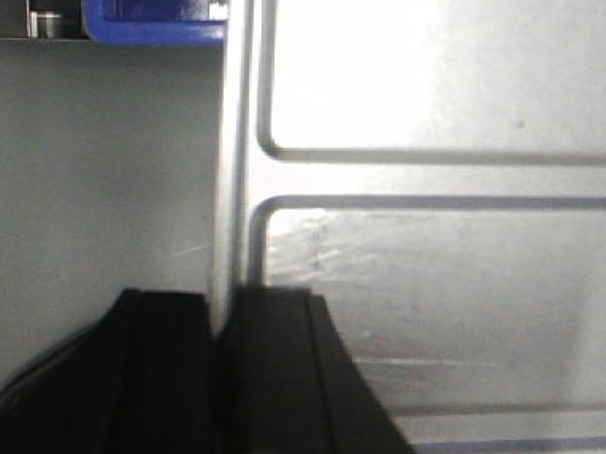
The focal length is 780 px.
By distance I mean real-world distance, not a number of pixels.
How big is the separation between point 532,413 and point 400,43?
7.2cm

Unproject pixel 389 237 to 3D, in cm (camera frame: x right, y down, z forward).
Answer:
(1.4, 0.2, 12.9)

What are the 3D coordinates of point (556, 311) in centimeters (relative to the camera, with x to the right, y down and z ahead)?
(4.2, 1.4, 14.0)

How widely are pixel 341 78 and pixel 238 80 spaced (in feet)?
0.05

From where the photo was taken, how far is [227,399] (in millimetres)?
96

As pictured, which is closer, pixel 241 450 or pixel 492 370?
pixel 241 450

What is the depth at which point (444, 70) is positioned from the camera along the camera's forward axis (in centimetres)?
12.4

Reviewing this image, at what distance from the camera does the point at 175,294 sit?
0.11m

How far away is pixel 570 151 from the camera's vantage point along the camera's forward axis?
0.435 ft

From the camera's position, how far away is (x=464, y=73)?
12.5cm

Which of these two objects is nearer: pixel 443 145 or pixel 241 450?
pixel 241 450

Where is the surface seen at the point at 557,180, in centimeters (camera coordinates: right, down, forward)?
(4.1, -0.8, 13.3)

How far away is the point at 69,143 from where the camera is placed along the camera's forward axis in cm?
89.2

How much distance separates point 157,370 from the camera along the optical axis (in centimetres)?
9.6

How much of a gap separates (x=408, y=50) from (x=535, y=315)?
51mm

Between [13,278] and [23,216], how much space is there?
2.94 inches

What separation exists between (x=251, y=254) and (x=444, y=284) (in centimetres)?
3.3

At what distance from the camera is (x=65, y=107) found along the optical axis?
885 mm

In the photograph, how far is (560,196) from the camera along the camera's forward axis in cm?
13.4

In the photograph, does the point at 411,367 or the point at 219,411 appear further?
the point at 411,367

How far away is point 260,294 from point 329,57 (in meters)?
0.04
